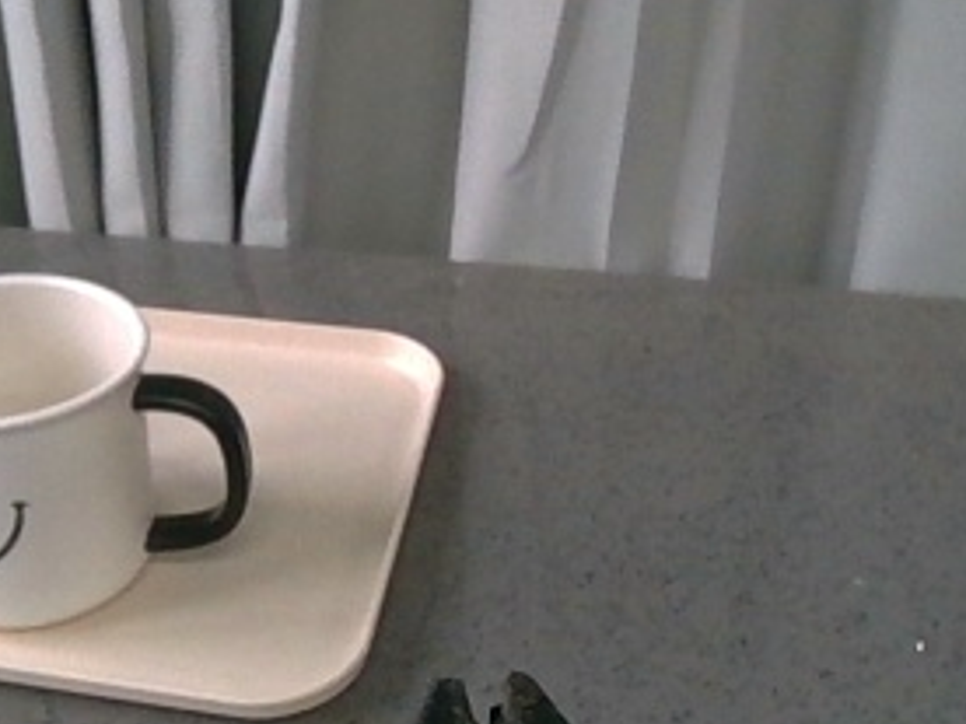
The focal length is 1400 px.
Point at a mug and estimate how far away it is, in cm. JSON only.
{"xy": [1, 529], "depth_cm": 42.9}
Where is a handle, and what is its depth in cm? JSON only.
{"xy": [187, 396], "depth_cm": 44.4}
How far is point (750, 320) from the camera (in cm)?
64.2
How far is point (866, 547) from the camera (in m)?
0.497
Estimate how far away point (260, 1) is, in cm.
64.4
